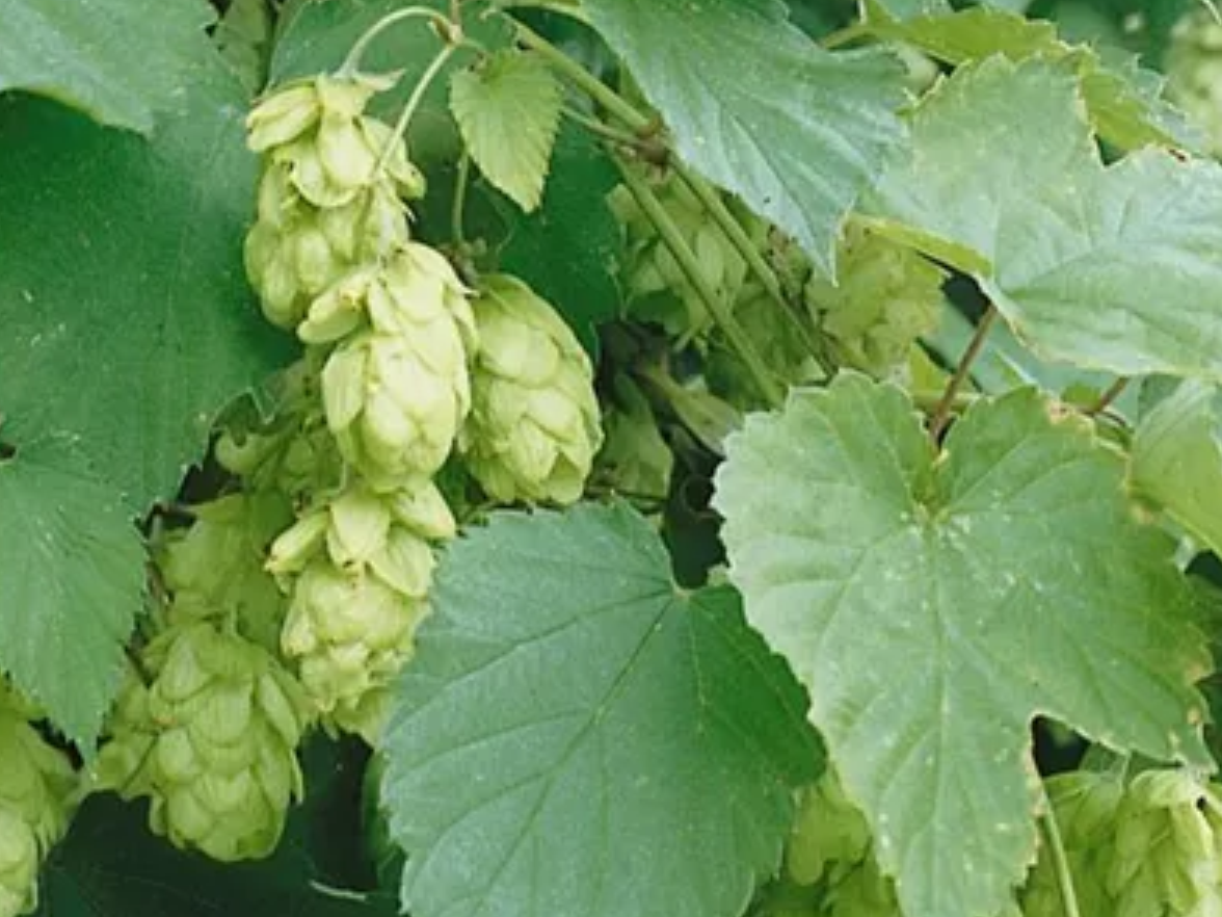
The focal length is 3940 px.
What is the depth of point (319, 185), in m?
0.590
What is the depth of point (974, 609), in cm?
57.9
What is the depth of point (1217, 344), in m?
0.609
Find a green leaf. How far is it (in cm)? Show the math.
Position in the image: (955, 619)
Edge pixels: (843, 375), (1036, 849)
Size in the image = sqrt((1036 - 843)**2 + (849 - 375)**2) = 512 px
Physical size ~ 7.5 cm
Distance from the camera = focal length * physical size / size in the image = 3940 * 7.5 / 512 = 57.7 cm
